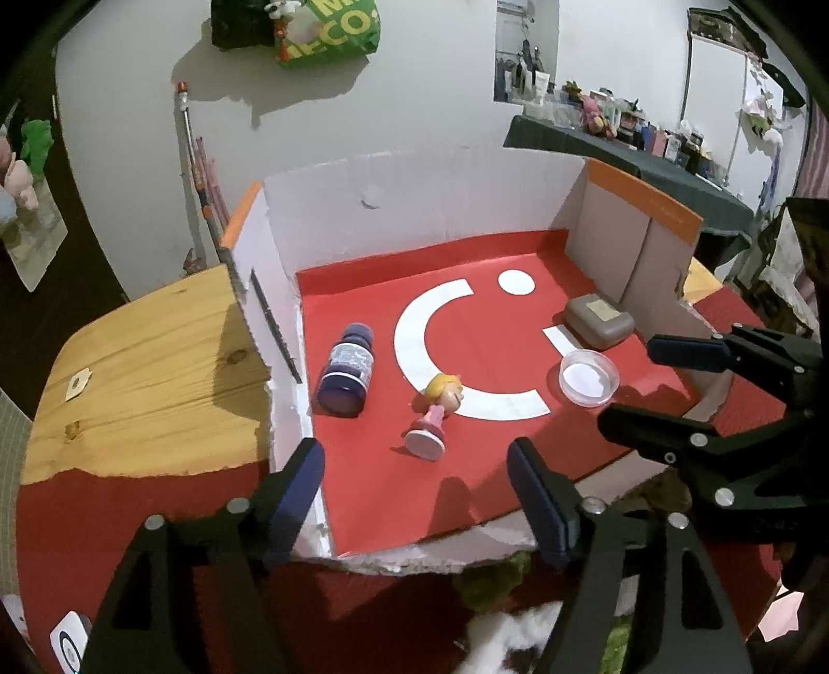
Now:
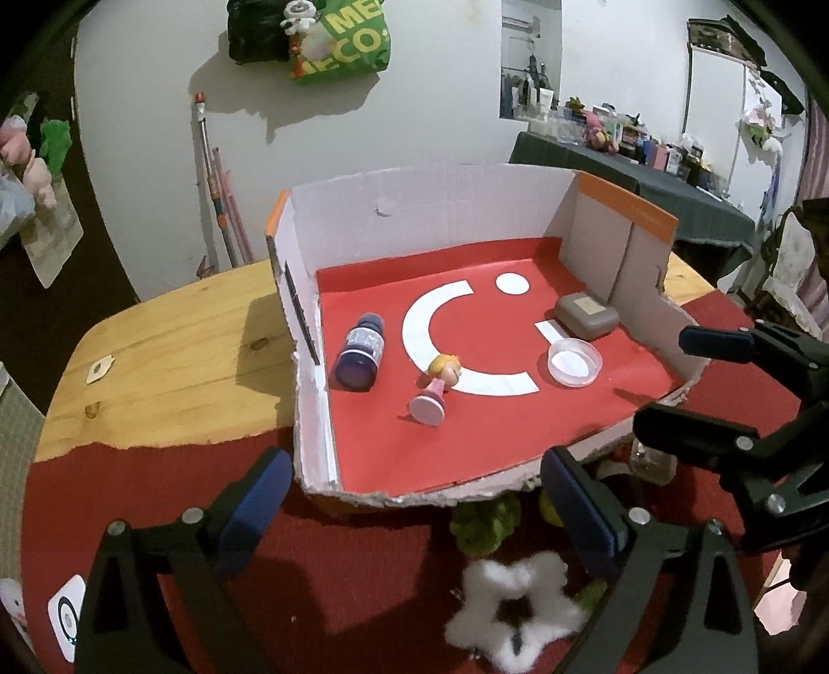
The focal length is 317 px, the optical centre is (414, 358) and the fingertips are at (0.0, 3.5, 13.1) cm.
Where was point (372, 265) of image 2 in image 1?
[360, 263]
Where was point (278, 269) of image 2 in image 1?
[238, 286]
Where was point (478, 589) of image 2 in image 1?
[483, 640]
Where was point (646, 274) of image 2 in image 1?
[664, 275]
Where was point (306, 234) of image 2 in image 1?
[283, 230]
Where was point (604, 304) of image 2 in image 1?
[617, 306]
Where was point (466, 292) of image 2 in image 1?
[465, 293]
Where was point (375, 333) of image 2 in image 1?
[362, 349]
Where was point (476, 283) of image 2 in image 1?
[476, 282]
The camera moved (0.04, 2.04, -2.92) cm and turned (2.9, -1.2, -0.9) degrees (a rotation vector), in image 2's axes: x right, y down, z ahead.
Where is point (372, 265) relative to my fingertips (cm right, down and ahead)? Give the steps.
In image 1: (360, 263)
Lens distortion: small
With the camera's turn undone = (360, 263) rotated by (-2.9, 1.2, 0.9) degrees = (369, 280)
Disparity in y = 280 - 265 = 15 px
Pixels from centre = 280 - 358 = -78 px
Depth = (focal length * move down - pixels from centre * move ahead) / disparity = (317 * 2.04 - (-78) * (-2.92)) / 15 = (646.68 - 227.76) / 15 = 418.92 / 15 = 27.9 cm
Right of the camera ~ -3.8 cm
Down from the camera ~ -8.5 cm
Offset = (right, down, depth) - fingertips = (-3.8, -8.5, 27.9) - (0.0, 3.5, 13.1) = (-3.8, -12.0, 14.8) cm
If I closed now, would that point be between the fingertips? no
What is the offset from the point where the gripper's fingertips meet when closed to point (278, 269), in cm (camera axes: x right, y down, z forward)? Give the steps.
In image 1: (238, 286)
Lens distortion: noticeable, but triangulation still works here
With the camera's turn undone = (238, 286) rotated by (-2.9, 1.2, 0.9) degrees = (249, 301)
Disparity in y = 301 - 269 = 32 px
Pixels from centre = 301 - 358 = -57 px
Depth = (focal length * move down - pixels from centre * move ahead) / disparity = (317 * 2.04 - (-57) * (-2.92)) / 32 = (646.68 - 166.44) / 32 = 480.24 / 32 = 15.0 cm
Right of the camera ~ -7.1 cm
Down from the camera ~ -4.6 cm
Offset = (right, down, depth) - fingertips = (-7.1, -4.6, 15.0) - (0.0, 3.5, 13.1) = (-7.1, -8.1, 1.9) cm
If I closed now, would that point be between the fingertips? no
